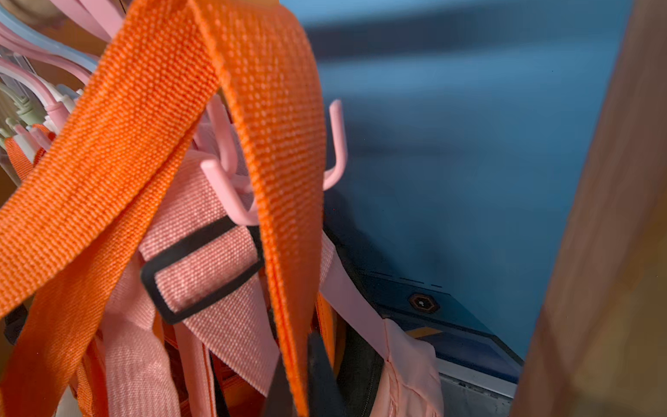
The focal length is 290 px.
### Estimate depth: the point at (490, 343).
Its depth is about 480 mm.

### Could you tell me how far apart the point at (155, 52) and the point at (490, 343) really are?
roughly 546 mm

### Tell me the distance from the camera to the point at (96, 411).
216 mm, roughly.

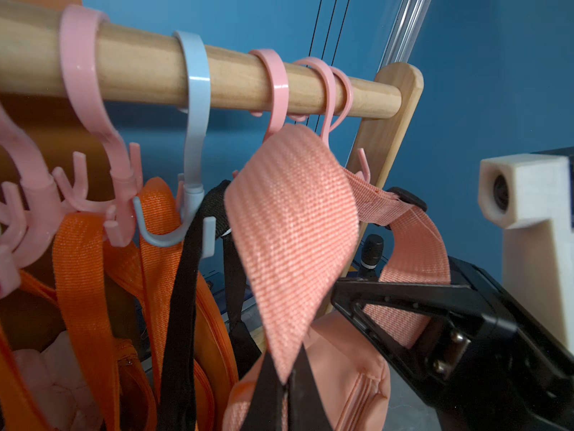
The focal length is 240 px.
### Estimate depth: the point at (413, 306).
Its depth is about 147 mm.

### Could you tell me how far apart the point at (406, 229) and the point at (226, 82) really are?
roughly 151 mm

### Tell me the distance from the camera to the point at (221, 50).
116 mm, roughly.

